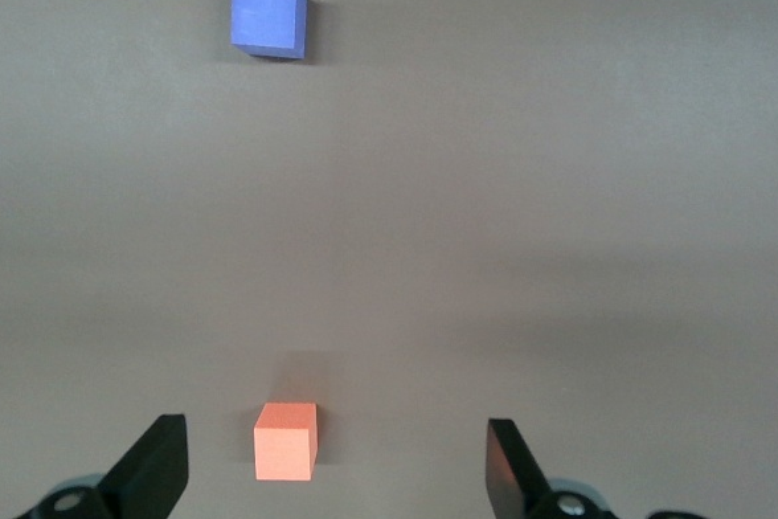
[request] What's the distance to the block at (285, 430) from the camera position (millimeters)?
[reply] 553 millimeters.
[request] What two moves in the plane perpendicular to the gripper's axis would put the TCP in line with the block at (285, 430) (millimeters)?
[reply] Left: 83 millimeters, then down: 189 millimeters.
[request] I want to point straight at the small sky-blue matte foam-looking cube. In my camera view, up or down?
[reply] Up.
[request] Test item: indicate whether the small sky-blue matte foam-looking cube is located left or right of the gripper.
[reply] Left.
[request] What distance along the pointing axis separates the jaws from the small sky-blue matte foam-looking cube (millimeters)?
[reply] 334 millimeters.
